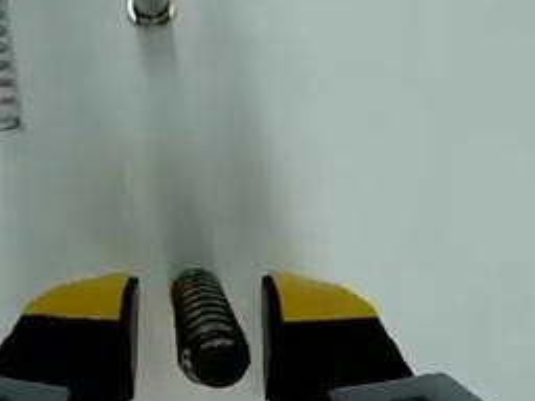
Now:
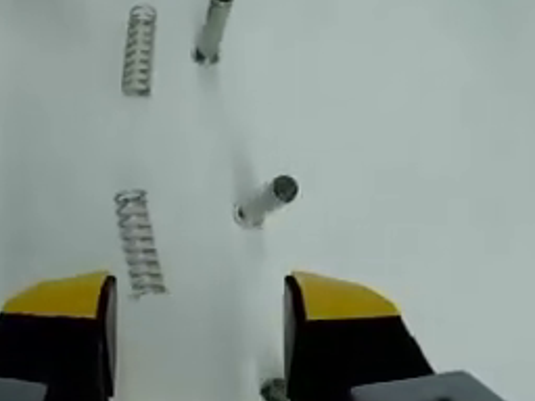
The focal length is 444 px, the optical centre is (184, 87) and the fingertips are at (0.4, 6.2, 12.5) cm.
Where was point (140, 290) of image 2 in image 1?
out of view
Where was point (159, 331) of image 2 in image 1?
[15, 175]
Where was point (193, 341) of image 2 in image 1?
[62, 182]
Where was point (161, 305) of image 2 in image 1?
[17, 143]
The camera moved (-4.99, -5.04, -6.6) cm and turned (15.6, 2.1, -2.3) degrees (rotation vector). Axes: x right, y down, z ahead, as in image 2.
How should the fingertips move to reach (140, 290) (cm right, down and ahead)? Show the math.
Match in image 1: out of view, so can't triangulate
Depth ≈ 19.4 cm
Right of the camera ≈ -2.1 cm
Down from the camera ≈ 9.6 cm
Offset = (right, down, depth) - fingertips = (-2.1, 9.6, 19.4) - (0.4, 6.2, 12.5) = (-2.5, 3.4, 6.9) cm
Would closing now pinch that exact spot? no
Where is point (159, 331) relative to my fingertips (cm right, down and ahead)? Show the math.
Match in image 1: (15, 175)
Lens distortion: noticeable, but triangulation still works here
Without the rotation = (15, 175) rotated by (-15.6, -2.1, 2.3) degrees = (-28, 306)
Disparity in x = -28 - 159 = -187 px
Pixels from centre = -28 - 184 = -212 px
Depth = (focal length × move right - pixels from centre × move ahead) / disparity = (444 × (-4.99) - (-212) × (-6.6)) / (-187) = (-2215.56 - 1399.2) / (-187) = -3614.76 / (-187) = 19.3 cm
Right of the camera ≈ -1.2 cm
Down from the camera ≈ 11.9 cm
Offset = (right, down, depth) - fingertips = (-1.2, 11.9, 19.3) - (0.4, 6.2, 12.5) = (-1.6, 5.7, 6.8) cm
Would closing now pinch that exact spot? no
